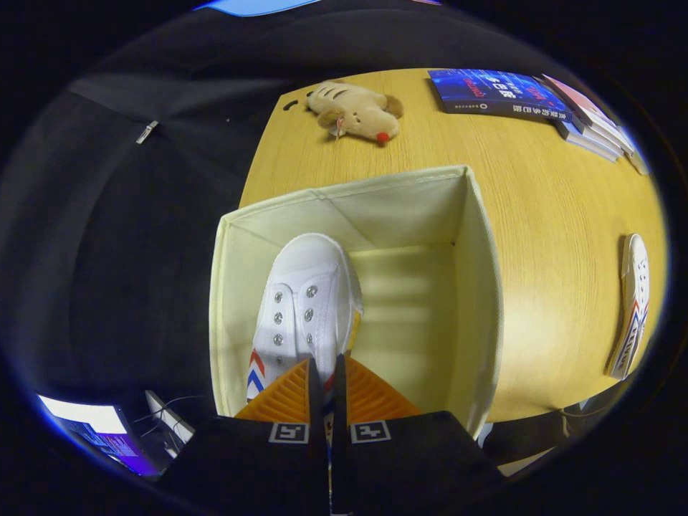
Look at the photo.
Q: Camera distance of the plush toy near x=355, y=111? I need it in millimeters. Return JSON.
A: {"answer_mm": 306}
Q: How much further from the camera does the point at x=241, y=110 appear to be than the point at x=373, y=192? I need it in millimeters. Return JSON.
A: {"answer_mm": 461}
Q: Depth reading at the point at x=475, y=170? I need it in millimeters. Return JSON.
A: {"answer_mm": 277}
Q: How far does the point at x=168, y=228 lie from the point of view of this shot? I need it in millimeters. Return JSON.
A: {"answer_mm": 612}
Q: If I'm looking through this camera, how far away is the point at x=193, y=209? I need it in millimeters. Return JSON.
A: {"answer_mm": 690}
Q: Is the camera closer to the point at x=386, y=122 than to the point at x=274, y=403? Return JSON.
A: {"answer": false}
